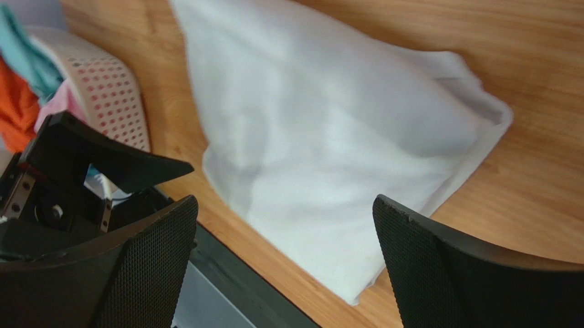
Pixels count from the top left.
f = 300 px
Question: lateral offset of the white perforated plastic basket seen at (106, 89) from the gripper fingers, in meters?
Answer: It's 0.237 m to the left.

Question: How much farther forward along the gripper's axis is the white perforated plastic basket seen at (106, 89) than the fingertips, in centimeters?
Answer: About 23.3 cm.

